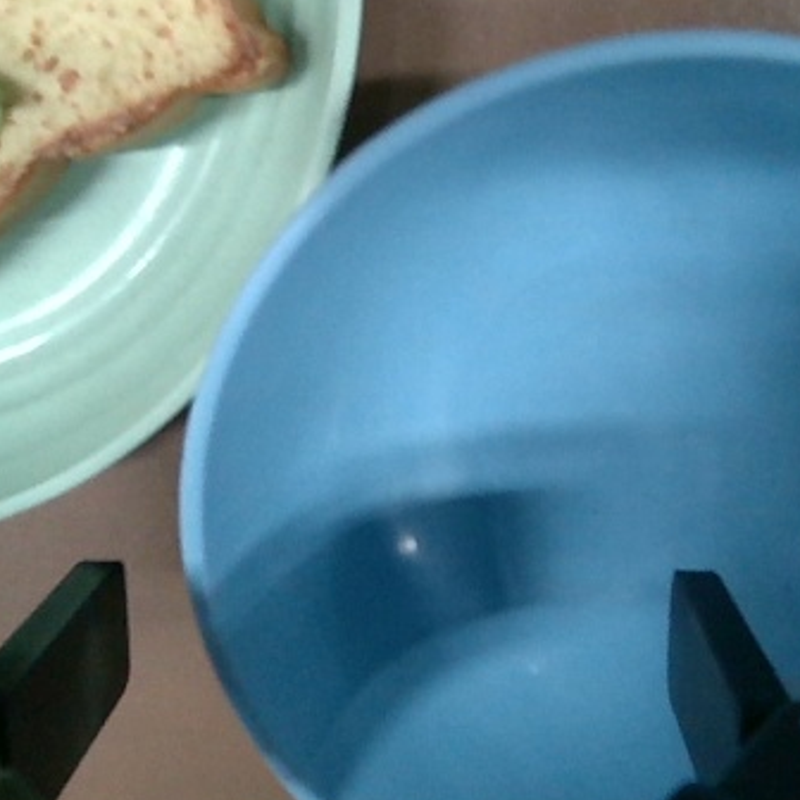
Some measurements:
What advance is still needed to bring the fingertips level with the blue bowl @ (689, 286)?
1.0 cm.
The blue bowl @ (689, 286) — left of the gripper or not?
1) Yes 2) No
2
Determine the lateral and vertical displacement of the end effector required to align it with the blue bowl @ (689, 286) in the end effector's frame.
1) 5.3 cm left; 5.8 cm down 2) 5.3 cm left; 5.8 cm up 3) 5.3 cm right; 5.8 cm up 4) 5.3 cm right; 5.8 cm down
3
